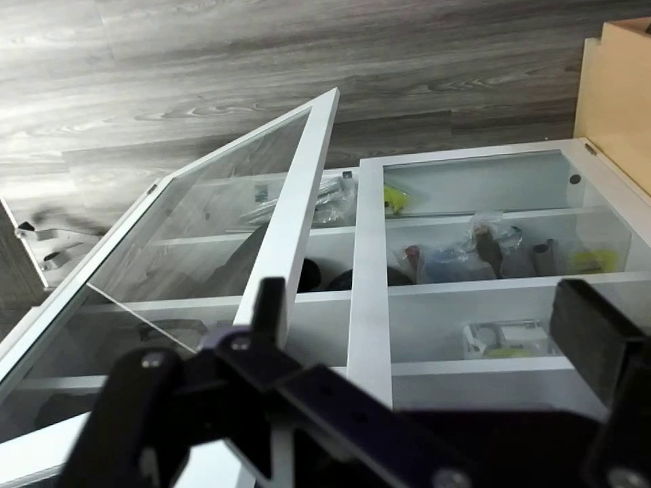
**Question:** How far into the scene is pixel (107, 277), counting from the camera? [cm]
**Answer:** 106.8

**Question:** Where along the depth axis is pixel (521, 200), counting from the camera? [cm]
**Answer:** 148.1

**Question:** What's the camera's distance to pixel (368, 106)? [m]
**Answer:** 1.521

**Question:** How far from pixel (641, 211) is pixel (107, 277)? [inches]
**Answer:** 44.2

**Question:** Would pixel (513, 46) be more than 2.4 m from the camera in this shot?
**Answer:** no

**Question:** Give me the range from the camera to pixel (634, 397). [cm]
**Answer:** 9.1

